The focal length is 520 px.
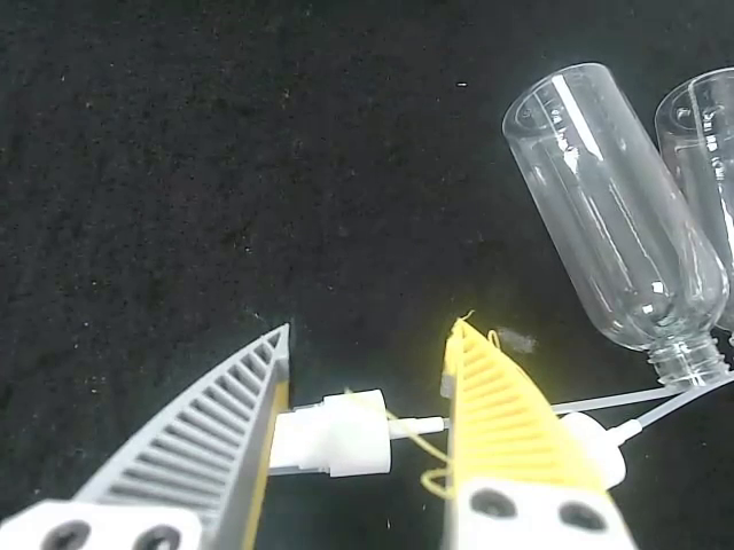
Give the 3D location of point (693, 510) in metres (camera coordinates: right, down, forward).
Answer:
(0.106, 0.076, 0.163)

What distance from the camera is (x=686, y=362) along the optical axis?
0.164m

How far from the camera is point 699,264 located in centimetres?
15.5

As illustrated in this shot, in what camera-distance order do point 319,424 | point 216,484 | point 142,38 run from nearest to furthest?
1. point 216,484
2. point 319,424
3. point 142,38

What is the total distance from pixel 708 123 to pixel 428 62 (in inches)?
4.29

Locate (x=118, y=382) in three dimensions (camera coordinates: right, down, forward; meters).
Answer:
(-0.070, 0.034, 0.156)

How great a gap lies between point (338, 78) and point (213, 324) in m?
0.112

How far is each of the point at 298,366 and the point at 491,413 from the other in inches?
3.06

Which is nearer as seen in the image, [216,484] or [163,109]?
[216,484]

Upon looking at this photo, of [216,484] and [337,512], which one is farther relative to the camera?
[337,512]

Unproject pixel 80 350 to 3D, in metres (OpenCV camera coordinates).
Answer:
(-0.083, 0.025, 0.158)

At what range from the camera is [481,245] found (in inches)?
7.49

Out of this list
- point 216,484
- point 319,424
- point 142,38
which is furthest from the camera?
point 142,38

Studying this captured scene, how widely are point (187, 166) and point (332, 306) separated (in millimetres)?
73

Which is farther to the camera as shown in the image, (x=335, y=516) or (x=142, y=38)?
(x=142, y=38)

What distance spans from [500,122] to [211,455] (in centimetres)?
17.7

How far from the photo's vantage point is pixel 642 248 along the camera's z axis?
0.524 feet

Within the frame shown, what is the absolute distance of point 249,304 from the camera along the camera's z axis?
0.560ft

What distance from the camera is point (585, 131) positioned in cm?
16.8

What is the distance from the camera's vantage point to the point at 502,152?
0.684 ft

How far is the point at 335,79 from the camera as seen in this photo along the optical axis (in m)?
0.211

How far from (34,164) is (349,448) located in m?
0.142

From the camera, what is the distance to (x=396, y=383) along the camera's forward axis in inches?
6.57
